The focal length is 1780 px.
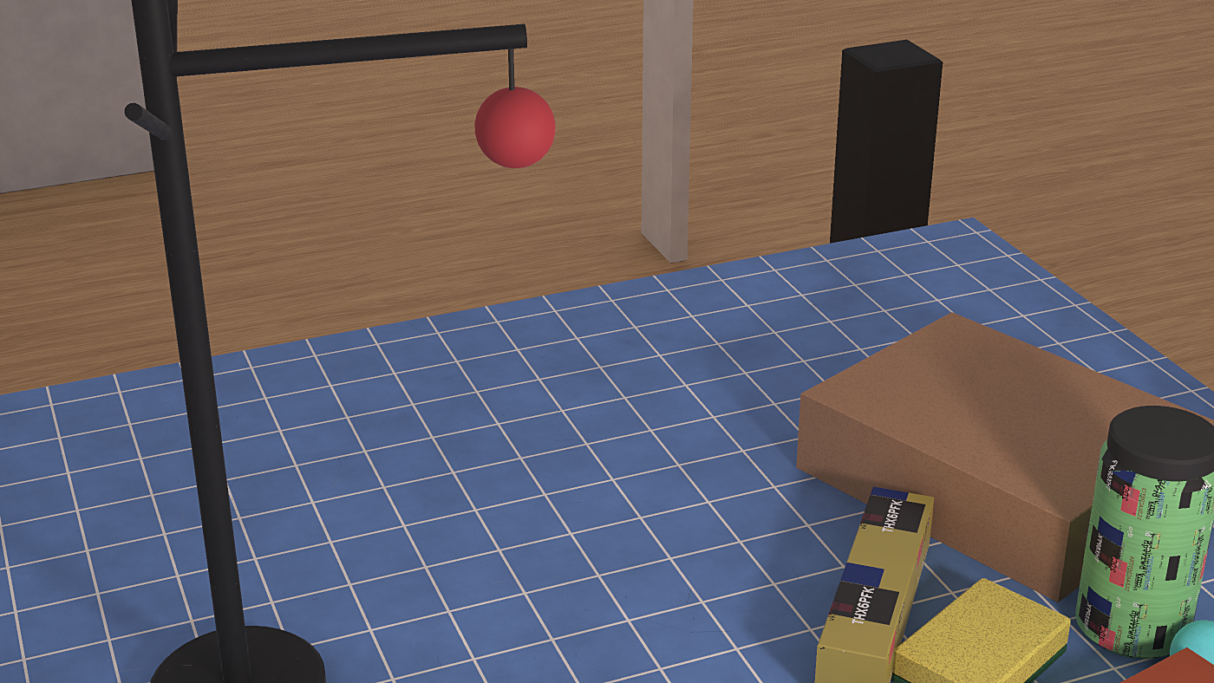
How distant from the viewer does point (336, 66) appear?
4380mm

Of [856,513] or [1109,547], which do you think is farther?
[856,513]

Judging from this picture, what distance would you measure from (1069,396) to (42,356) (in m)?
2.250

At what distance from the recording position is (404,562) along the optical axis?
3.975 ft

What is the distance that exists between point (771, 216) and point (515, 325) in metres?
2.151

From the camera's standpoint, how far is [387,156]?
3882 mm

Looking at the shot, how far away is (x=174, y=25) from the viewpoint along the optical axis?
93.7 cm

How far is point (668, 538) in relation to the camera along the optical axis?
4.053 ft

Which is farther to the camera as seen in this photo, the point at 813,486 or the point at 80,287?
the point at 80,287

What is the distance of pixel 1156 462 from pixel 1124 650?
0.138 metres

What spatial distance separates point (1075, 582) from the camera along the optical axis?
3.865ft

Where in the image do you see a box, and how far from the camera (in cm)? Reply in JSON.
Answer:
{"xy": [876, 589], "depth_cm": 111.7}

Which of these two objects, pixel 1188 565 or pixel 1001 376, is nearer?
pixel 1188 565

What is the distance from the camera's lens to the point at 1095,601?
111.5 cm

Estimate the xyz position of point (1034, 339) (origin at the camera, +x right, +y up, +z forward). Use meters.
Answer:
(0.358, 0.002, 1.486)

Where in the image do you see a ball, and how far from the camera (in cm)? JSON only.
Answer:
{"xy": [515, 127], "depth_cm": 91.9}

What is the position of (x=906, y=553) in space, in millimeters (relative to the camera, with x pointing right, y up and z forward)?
(194, -137, 1151)

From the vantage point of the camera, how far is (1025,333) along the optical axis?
4.907ft

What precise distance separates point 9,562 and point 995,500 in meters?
0.668
